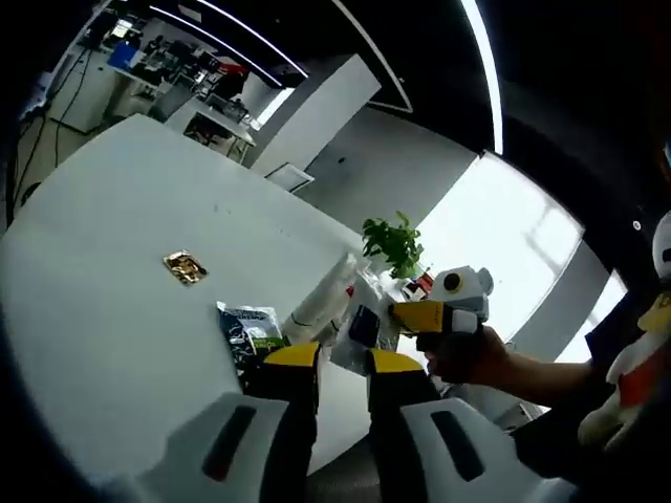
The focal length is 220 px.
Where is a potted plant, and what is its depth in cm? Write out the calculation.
Pixel: (394, 241)
Edge pixels: (387, 222), (398, 278)
Size in pixels = sqrt((398 - 387)^2 + (278 - 222)^2) = 57 px
True size: about 30.8 cm
Depth = focal length * true size / size in pixels = 220 * 30.8 / 57 = 118.9 cm
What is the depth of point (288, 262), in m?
0.586
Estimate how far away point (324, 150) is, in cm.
373.6
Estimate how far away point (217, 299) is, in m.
0.306
